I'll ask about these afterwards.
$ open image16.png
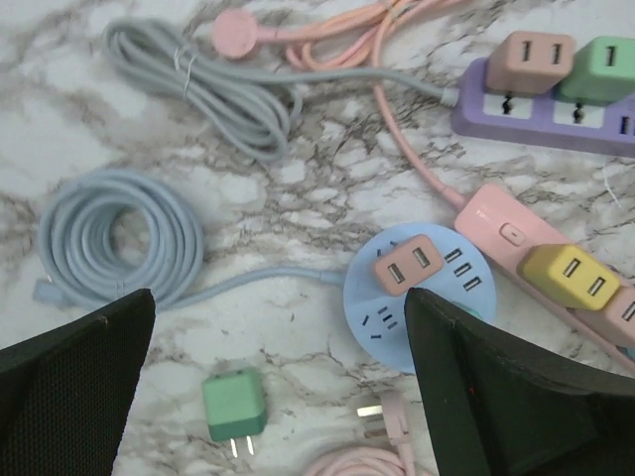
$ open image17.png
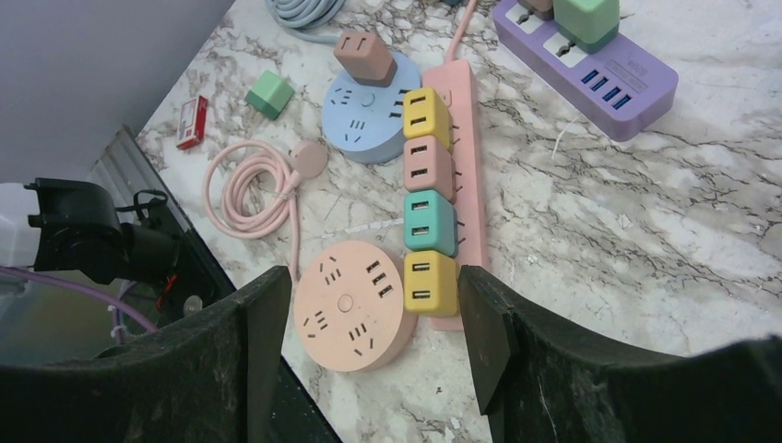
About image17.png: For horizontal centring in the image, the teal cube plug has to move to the right.
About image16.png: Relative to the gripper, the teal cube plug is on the right.
